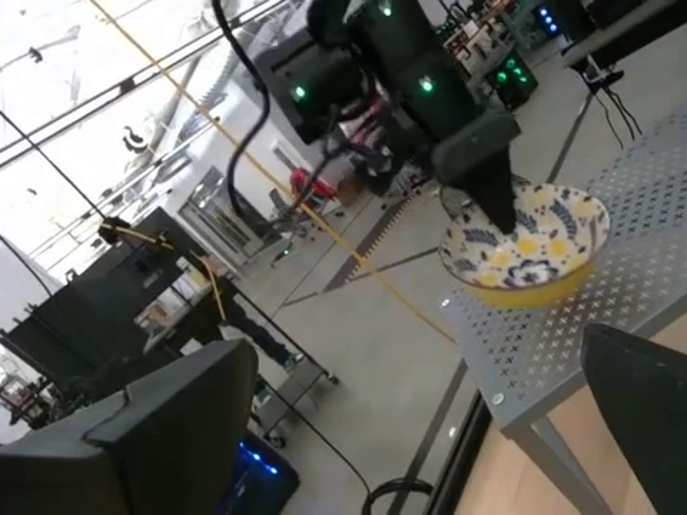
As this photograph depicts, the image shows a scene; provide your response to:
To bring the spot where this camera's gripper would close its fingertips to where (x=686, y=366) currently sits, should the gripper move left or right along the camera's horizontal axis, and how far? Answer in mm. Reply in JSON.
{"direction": "right", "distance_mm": 42}

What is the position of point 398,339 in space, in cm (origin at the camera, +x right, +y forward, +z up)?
(33.1, 274.2, -49.0)

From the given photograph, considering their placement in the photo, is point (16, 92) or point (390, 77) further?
point (16, 92)

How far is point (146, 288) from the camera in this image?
2.728 meters

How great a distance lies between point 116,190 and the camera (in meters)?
4.138

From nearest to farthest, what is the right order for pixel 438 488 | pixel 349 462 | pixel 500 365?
1. pixel 500 365
2. pixel 438 488
3. pixel 349 462

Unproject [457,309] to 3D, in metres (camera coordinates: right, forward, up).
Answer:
(0.111, 0.443, -0.051)

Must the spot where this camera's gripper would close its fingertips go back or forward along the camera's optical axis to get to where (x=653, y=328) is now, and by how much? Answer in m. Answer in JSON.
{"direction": "forward", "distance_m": 0.160}

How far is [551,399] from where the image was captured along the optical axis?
284 millimetres

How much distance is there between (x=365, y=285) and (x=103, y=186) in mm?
2389

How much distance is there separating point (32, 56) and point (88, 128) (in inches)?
23.98

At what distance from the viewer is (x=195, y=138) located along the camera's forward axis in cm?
459.0

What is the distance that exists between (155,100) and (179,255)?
237.5cm

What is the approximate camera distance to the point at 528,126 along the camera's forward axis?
3.763 metres

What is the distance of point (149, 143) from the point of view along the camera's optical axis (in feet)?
14.265

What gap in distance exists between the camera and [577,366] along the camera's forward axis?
28.1 cm

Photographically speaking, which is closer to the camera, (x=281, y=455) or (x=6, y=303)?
(x=281, y=455)

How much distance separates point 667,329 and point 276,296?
15.388 feet

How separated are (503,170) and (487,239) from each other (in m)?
0.059

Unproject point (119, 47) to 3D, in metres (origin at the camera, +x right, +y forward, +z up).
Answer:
(-1.903, 4.065, 1.788)

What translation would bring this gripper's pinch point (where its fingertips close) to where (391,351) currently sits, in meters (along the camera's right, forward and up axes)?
(0.266, 2.583, -0.528)

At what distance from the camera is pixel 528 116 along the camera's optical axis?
3949 millimetres

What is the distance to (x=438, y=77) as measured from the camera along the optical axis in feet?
1.082

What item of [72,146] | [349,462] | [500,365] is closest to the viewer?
[500,365]

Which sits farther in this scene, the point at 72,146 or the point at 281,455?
the point at 72,146

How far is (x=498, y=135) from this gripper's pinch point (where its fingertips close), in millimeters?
213

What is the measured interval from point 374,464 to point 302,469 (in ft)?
1.837
